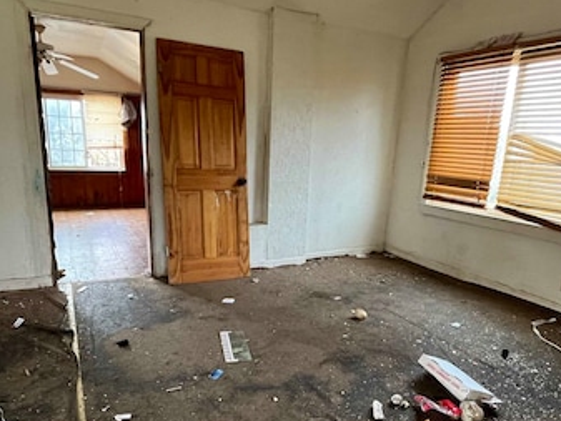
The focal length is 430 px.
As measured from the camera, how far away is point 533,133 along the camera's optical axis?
366 cm

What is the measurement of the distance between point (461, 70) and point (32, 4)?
366 cm

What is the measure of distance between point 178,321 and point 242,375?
0.87 m

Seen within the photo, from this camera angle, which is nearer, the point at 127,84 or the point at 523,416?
the point at 523,416

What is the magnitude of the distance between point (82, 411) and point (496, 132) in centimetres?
387

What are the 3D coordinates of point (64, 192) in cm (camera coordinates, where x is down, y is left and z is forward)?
(-26, 376, 770)

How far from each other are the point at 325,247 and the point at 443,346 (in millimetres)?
2216

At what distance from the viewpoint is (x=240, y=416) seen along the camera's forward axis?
1.96 meters

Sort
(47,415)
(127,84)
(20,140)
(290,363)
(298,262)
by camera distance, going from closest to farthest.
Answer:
(47,415) → (290,363) → (20,140) → (298,262) → (127,84)

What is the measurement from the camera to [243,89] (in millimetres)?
4107

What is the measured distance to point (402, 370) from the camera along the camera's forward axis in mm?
2438

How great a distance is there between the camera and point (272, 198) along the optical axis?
430cm

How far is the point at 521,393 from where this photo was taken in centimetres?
223

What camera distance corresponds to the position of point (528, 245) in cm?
360

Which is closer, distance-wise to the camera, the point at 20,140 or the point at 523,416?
the point at 523,416

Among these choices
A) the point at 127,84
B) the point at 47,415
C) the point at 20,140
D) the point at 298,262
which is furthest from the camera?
the point at 127,84

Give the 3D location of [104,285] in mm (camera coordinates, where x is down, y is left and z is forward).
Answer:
(675, 1527, 3728)

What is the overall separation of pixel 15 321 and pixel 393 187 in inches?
155

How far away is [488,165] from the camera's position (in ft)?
13.1

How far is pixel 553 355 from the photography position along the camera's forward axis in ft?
8.78

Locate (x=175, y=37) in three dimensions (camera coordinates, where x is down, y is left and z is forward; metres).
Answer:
(-1.42, 0.87, 3.85)

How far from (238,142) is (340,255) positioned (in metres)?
1.78

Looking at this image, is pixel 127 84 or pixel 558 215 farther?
pixel 127 84
